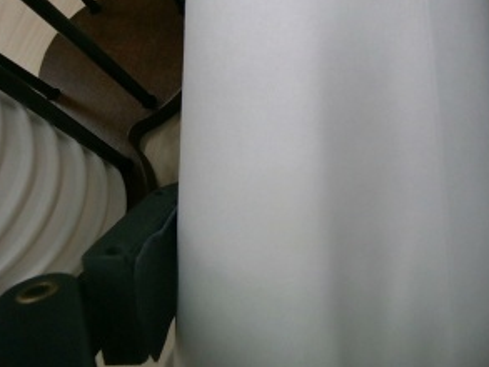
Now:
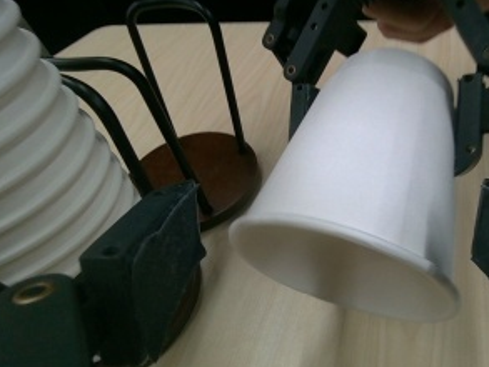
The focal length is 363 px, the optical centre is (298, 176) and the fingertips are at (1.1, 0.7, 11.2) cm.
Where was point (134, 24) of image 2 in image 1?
out of view
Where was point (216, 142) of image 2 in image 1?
[146, 1]
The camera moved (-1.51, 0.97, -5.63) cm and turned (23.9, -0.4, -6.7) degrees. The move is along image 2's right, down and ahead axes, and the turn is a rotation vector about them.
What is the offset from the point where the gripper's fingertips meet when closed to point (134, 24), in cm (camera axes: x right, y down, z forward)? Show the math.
Same point in image 1: out of view, so can't triangulate
Depth ≈ 24.2 cm
Right of the camera ≈ -11.1 cm
Down from the camera ≈ -10.3 cm
Offset = (right, down, depth) - fingertips = (-11.1, -10.3, 24.2) - (1.1, 0.7, 11.2) = (-12.2, -11.0, 13.0) cm
Would the fingertips close on that exact spot? no
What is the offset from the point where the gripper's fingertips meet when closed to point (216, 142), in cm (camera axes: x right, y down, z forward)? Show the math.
Same point in image 1: (146, 1)
Lens distortion: small
Without the rotation = (146, 1) rotated by (-23.9, 0.4, 6.7) degrees = (176, 150)
Shift in x = 176 - 216 = -40 px
Pixels from centre = 176 - 298 = -122 px
Depth = (focal length * move right - pixels from centre * move ahead) / shift = (363 * (-1.51) - (-122) * (-5.63)) / (-40) = (-548.13 - 686.86) / (-40) = -1234.99 / (-40) = 30.9 cm
Right of the camera = (x - centre x) * depth / focal length = (216 - 298) * 30.9 / 363 = -7.0 cm
Down from the camera = (y - centre y) * depth / focal length = (142 - 176) * 30.9 / 363 = -2.9 cm
Offset = (right, down, depth) - fingertips = (-7.0, -2.9, 30.9) - (1.1, 0.7, 11.2) = (-8.1, -3.6, 19.7) cm
Would the fingertips close on that exact spot? no
